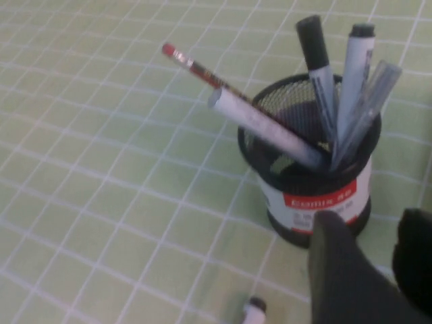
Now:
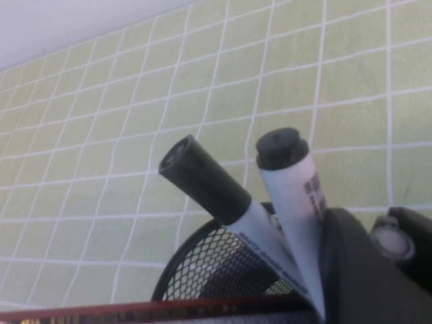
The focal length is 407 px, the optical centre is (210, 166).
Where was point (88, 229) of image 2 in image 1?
[155, 103]
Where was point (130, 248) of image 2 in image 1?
[187, 121]
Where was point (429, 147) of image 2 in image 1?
[410, 107]
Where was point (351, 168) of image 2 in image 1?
hidden
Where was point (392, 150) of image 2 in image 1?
[387, 103]
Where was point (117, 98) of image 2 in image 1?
[196, 23]
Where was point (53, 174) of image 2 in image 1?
[130, 61]
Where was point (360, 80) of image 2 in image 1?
[381, 59]
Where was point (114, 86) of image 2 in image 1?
[195, 13]
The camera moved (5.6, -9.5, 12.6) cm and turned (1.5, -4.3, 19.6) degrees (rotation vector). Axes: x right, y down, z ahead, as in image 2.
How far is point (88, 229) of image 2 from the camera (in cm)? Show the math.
Same point in image 1: (155, 103)
Lens distortion: small
Corrected for the turn = (155, 103) rotated by (-1.5, 4.3, -19.6) degrees = (170, 131)
Disparity in y = 131 − 229 = -98 px
Pixels from centre = 131 − 166 = -35 px
Depth = (focal length × move down − pixels from centre × move ahead) / disparity = (407 × (-9.5) − (-35) × 12.6) / (-98) = (-3866.5 − (-441)) / (-98) = -3425.5 / (-98) = 35.0 cm
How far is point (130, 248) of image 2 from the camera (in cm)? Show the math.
Same point in image 1: (187, 121)
Lens distortion: small
Corrected for the turn = (187, 121) rotated by (-1.5, 4.3, -19.6) degrees = (205, 137)
Disparity in y = 137 − 248 = -111 px
Pixels from centre = 137 − 166 = -29 px
Depth = (focal length × move down − pixels from centre × move ahead) / disparity = (407 × (-9.5) − (-29) × 12.6) / (-111) = (-3866.5 − (-365.4)) / (-111) = -3501.1 / (-111) = 31.5 cm
